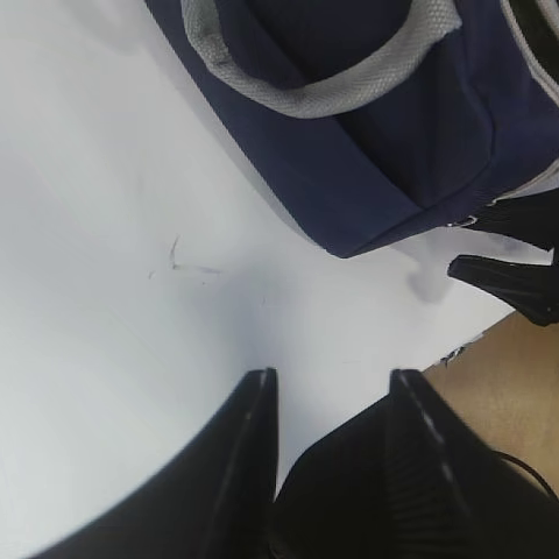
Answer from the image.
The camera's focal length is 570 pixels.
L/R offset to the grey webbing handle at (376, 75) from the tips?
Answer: Right by 0.017 m.
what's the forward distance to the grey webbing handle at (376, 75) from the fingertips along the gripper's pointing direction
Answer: 0.139 m.
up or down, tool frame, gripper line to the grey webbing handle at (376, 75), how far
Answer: Up by 0.063 m.
